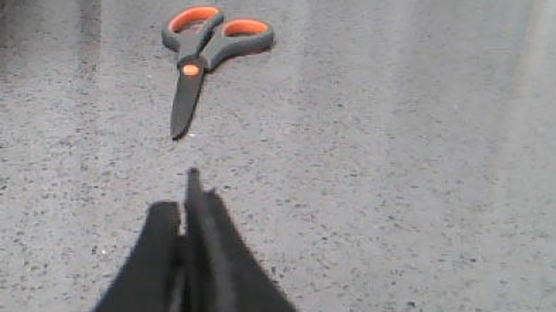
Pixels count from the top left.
How far apart sideways are the gripper tips and the scissors at 198,57, and in what direction? Reply in plain English. The side-to-side move that centers the gripper on the scissors at 198,57 is 9 mm right.
How far is it, along the gripper's heading, from the fingertips to the scissors at 198,57? Reply in plain English. The fingertips would draw even with the scissors at 198,57 after a forward move of 332 mm.
